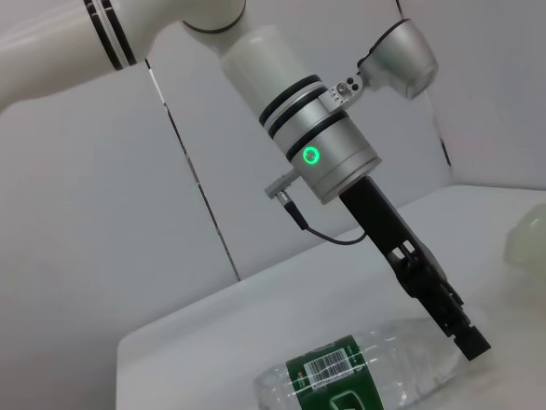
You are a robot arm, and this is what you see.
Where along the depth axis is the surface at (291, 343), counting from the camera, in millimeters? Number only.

597

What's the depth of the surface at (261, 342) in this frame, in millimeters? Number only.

629

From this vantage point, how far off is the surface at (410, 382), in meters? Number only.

0.403

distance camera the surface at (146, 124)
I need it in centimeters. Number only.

85.1

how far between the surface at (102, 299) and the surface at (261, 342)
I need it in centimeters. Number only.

33.6

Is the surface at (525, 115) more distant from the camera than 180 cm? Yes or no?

No.

